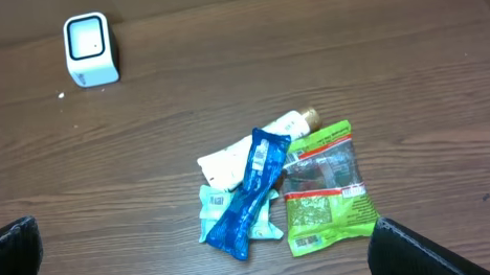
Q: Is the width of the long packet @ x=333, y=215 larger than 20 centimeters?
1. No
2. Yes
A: 1
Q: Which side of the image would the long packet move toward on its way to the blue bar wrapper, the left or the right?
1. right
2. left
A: 2
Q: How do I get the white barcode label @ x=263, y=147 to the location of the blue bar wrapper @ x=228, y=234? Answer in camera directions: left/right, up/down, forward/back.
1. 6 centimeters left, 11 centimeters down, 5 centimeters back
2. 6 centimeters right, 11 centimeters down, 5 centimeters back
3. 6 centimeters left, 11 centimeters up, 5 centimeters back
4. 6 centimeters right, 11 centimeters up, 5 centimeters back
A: 1
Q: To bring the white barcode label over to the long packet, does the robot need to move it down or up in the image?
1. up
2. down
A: 2
